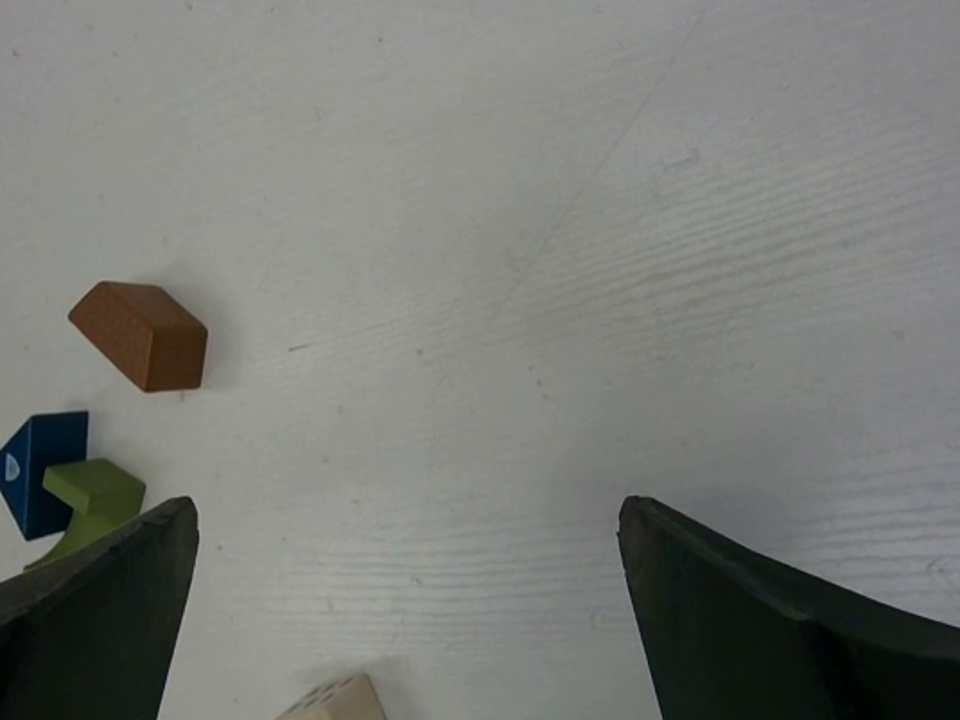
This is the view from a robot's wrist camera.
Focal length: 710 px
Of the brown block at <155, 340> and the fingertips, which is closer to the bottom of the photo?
the fingertips
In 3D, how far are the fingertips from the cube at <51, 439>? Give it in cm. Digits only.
22.2
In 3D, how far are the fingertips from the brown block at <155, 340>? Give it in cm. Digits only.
15.5
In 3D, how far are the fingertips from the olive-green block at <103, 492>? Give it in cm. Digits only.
19.3
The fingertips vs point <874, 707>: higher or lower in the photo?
higher
